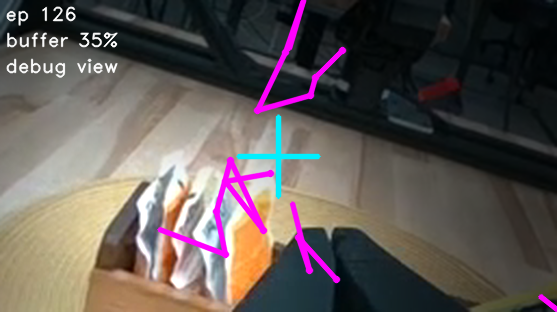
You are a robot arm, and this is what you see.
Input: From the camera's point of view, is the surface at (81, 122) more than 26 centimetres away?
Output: Yes
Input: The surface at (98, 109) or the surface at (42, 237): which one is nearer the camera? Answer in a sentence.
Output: That's the surface at (42, 237).
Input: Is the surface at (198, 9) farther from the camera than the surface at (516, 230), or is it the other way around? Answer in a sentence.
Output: The surface at (198, 9) is the farther one.
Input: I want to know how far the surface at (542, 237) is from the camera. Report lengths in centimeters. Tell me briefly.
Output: Looks like 63.2 centimetres.
